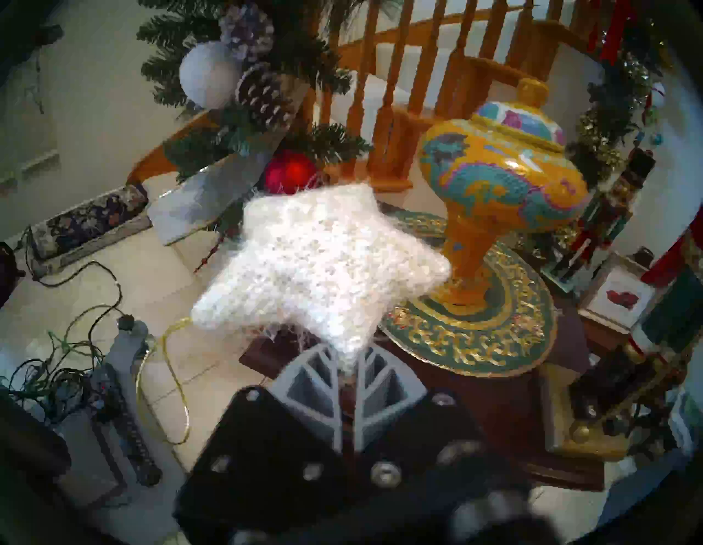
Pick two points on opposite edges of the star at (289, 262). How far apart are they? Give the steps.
Actual span ≈ 8.4 cm
Edge pixels: (243, 218), (371, 339)
Apparent span = √((371 − 243)² + (339 − 218)²) = 176 px
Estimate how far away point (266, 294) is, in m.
0.109
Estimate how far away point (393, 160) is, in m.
0.836
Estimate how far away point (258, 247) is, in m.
0.113
